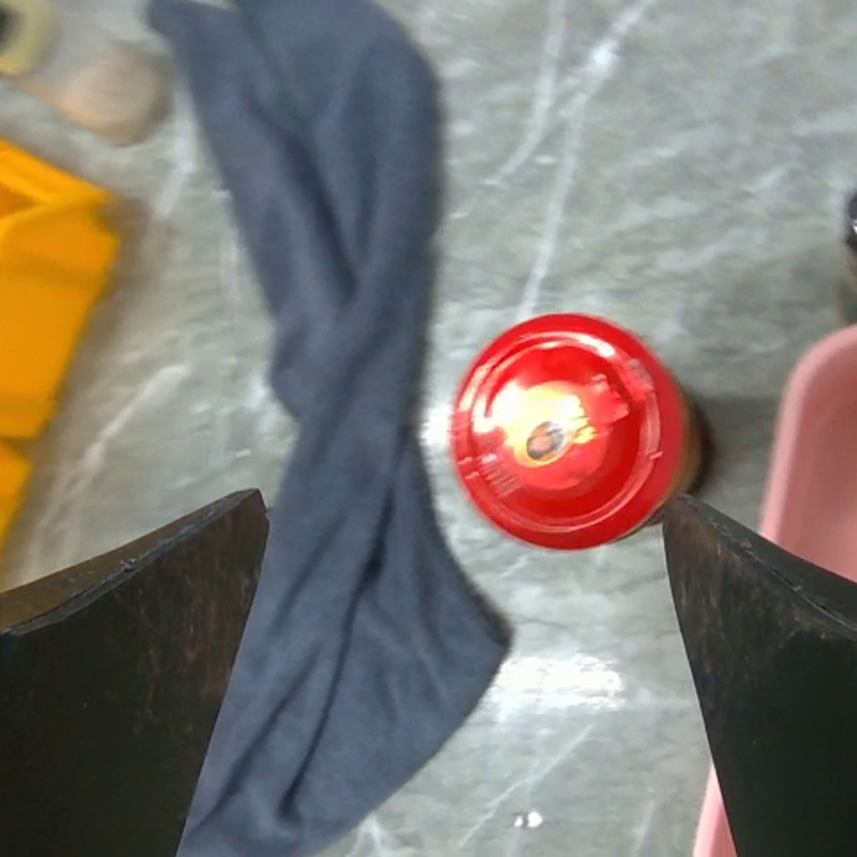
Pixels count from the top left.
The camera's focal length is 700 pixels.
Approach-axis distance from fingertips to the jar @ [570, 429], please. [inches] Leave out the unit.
1.6
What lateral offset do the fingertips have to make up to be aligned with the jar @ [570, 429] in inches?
right: 1.1
